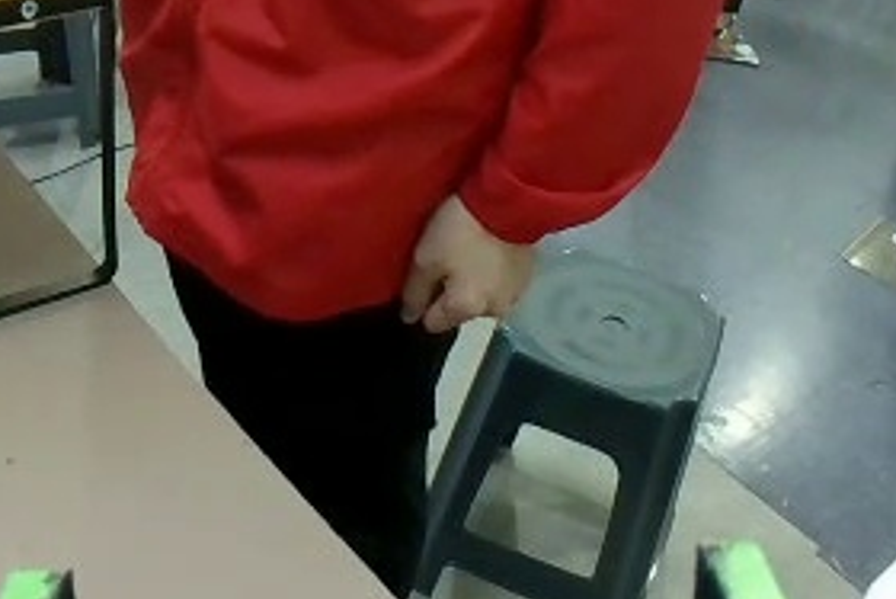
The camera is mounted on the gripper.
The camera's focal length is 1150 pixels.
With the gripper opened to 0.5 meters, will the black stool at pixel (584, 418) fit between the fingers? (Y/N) Y
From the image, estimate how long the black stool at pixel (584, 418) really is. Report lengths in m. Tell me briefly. The length of the black stool at pixel (584, 418) is about 0.42 meters.
